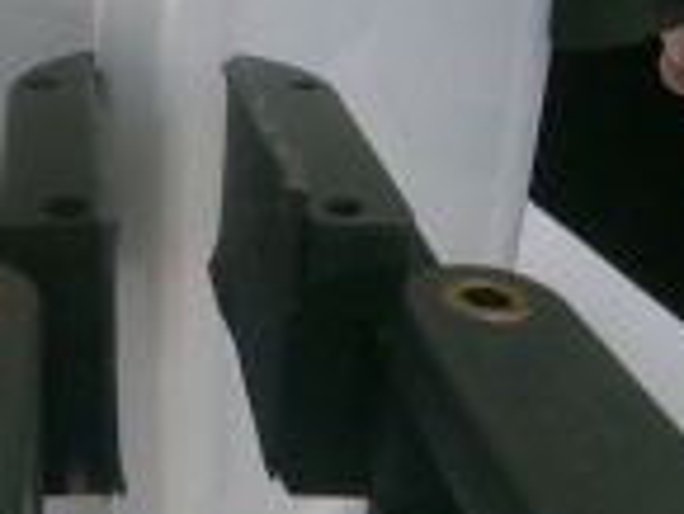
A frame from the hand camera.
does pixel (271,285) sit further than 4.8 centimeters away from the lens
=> Yes
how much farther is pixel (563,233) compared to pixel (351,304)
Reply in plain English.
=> How much farther pixel (563,233) is than pixel (351,304) from the camera: 54.4 centimeters.
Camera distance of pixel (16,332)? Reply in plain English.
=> In camera coordinates, pixel (16,332) has a depth of 6.7 centimeters.
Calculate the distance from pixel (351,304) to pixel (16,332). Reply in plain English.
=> Pixel (351,304) and pixel (16,332) are 2.8 centimeters apart.
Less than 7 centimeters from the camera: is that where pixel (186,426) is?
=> No
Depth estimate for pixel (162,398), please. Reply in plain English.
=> The estimated depth of pixel (162,398) from the camera is 12.4 centimeters.
